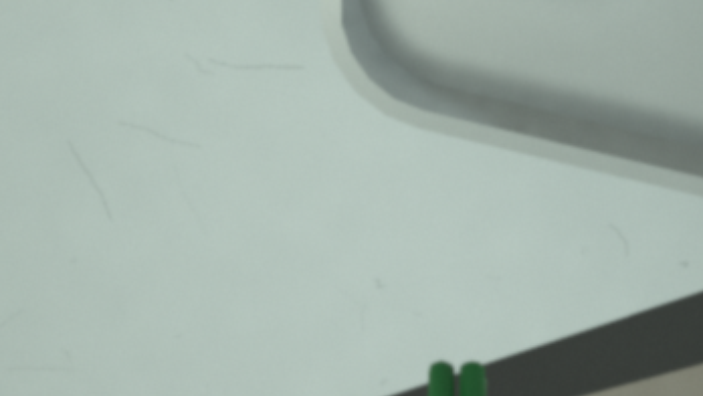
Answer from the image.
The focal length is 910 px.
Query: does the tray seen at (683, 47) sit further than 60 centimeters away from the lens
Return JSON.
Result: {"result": false}
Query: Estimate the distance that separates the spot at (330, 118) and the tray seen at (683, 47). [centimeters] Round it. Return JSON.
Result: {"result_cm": 12}
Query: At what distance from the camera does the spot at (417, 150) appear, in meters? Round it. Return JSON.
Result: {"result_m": 0.33}
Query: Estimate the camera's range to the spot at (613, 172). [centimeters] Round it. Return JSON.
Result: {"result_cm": 28}
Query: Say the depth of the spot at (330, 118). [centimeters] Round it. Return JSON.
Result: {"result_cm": 33}
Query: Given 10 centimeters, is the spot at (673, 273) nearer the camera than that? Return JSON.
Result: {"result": false}
